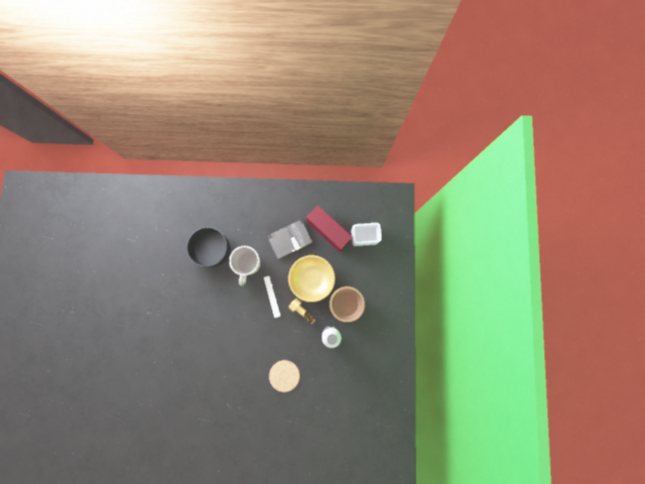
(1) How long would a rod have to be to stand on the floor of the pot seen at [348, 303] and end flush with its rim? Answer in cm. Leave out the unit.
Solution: 5.1
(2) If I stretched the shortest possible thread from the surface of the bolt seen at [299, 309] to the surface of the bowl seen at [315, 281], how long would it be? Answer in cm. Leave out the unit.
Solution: 1.1
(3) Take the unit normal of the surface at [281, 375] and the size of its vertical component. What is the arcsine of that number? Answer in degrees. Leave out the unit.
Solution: 90
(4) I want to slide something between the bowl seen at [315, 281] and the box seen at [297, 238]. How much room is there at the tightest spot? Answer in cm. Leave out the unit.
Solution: 3.7
